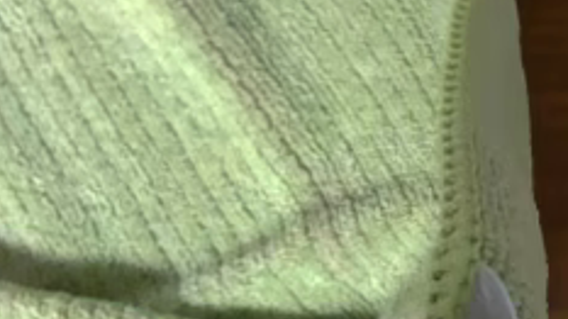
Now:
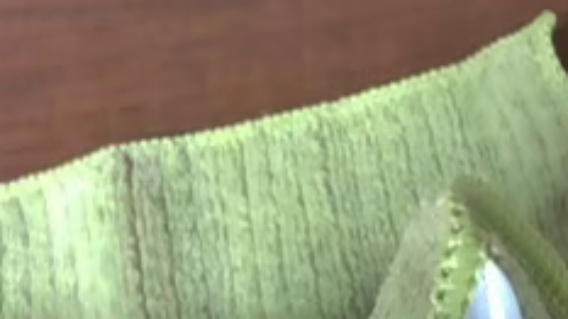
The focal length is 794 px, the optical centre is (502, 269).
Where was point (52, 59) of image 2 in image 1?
out of view
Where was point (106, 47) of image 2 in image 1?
out of view
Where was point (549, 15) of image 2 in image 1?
out of view
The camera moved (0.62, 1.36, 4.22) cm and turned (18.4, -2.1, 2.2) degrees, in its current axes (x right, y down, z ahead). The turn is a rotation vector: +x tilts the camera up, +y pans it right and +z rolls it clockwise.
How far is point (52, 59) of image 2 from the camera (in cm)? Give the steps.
Match in image 1: out of view, so can't triangulate
Estimated depth: about 23.0 cm
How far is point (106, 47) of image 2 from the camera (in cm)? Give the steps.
Match in image 1: out of view, so can't triangulate
Estimated depth: about 22.8 cm
